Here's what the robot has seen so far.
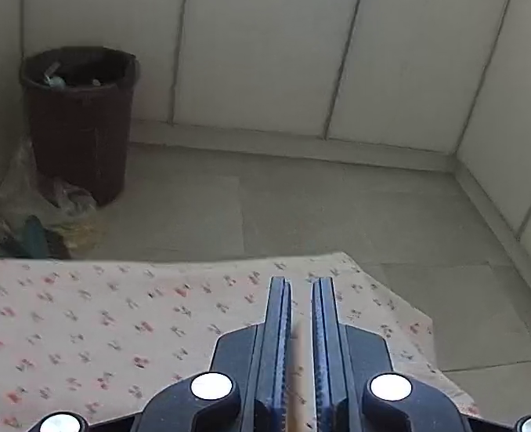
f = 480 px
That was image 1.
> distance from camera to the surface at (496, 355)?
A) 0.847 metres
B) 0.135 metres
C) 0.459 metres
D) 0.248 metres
A
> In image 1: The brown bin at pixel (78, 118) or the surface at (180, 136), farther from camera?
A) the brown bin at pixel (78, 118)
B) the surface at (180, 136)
B
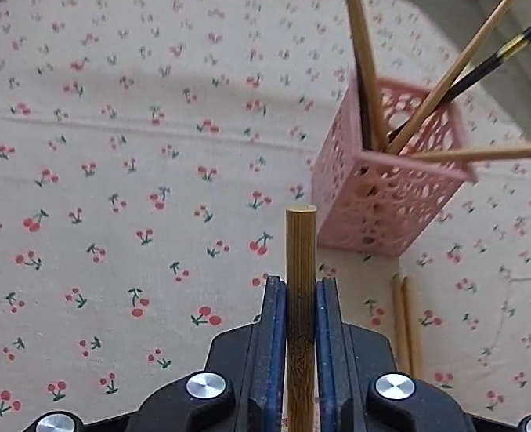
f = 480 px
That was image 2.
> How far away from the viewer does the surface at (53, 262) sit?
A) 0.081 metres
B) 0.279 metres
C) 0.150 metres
B
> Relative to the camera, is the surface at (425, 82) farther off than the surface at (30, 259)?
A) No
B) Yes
B
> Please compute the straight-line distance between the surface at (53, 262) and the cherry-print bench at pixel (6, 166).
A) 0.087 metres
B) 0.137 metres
A
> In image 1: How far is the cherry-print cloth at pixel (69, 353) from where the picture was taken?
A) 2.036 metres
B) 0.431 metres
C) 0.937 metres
B
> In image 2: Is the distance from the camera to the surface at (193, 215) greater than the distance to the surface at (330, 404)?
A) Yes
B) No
A
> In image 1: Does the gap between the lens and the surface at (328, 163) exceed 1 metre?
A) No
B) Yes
B
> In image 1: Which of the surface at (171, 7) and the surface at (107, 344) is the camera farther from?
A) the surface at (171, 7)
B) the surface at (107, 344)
A
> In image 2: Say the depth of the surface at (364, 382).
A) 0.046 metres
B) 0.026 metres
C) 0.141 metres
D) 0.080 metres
D
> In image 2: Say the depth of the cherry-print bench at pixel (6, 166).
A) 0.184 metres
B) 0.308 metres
B
